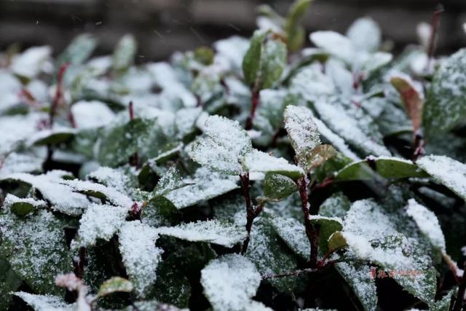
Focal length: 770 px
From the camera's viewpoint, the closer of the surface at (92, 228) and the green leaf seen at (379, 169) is the surface at (92, 228).
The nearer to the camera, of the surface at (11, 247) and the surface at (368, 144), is the surface at (11, 247).
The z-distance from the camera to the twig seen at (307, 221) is 14.7 inches.
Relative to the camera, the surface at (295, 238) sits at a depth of 15.7 inches.
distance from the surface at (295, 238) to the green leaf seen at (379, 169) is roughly 2.4 inches
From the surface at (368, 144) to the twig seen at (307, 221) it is 3.8 inches.
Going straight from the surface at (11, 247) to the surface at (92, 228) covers 2.0 inches.
